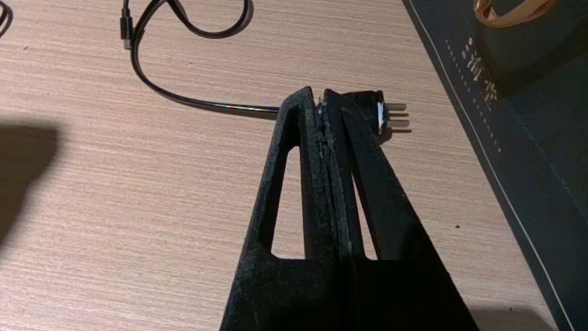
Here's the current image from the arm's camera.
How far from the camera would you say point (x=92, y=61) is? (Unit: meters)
Its depth is about 0.334 m.
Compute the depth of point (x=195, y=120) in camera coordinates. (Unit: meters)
The depth is 0.313 m.
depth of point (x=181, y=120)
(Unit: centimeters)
Looks like 31.3 cm.
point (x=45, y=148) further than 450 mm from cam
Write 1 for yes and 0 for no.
0
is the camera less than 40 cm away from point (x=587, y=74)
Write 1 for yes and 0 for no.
1
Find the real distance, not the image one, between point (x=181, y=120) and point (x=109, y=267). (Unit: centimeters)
I'd say 9.8 cm.
